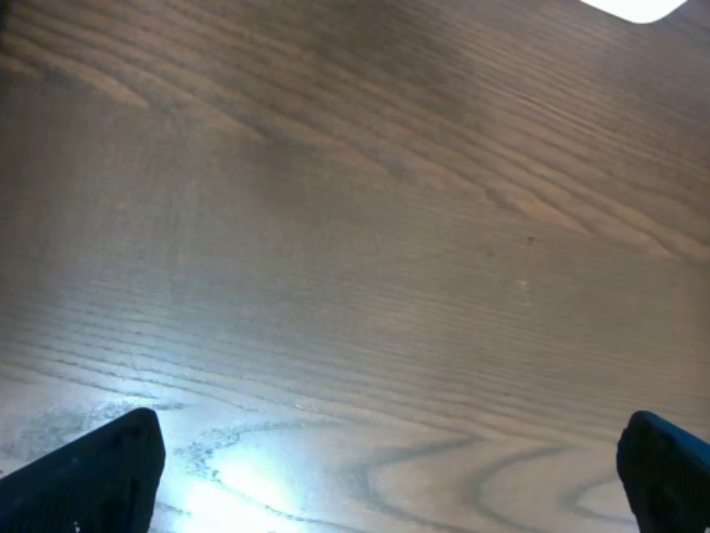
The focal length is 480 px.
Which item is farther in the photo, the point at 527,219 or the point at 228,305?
the point at 527,219

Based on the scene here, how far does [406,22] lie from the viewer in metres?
0.35

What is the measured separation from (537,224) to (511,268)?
1.70 inches

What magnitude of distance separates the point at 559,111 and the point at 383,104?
15.1 centimetres

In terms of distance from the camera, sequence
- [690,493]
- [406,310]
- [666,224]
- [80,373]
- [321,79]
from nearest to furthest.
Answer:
[690,493] < [80,373] < [321,79] < [406,310] < [666,224]

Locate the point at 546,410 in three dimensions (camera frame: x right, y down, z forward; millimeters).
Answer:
(160, 120, 389)

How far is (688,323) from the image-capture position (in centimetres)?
42.3

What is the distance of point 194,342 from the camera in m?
0.32

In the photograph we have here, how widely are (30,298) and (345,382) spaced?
0.20m

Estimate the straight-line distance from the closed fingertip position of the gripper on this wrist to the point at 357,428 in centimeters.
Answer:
26.9

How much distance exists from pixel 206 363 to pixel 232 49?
0.679 ft

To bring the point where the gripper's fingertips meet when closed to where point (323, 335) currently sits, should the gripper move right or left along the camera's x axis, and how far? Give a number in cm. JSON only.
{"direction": "left", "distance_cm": 2.8}

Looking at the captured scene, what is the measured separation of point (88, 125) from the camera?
11.90 inches

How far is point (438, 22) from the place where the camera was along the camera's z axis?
0.35 m

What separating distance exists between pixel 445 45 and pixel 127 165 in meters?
0.24

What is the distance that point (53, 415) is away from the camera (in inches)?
11.99

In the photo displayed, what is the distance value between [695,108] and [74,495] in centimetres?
52.2

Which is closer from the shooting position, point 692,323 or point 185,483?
point 185,483

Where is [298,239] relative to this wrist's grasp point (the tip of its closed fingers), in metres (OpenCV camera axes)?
(-0.044, -0.053, 0.240)

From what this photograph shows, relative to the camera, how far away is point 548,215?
382 millimetres

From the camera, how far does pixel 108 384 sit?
1.021 feet

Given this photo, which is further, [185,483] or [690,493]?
[185,483]

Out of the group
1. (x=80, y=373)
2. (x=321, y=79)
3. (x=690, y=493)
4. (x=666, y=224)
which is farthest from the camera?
(x=666, y=224)

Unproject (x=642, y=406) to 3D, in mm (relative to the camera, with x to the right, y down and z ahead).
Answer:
(260, 127, 414)

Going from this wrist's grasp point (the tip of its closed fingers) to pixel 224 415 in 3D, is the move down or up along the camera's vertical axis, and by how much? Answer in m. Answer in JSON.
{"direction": "down", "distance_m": 0.066}

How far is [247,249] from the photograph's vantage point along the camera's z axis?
0.33 metres

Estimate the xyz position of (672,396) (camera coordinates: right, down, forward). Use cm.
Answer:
(29.4, 12.0, 42.2)
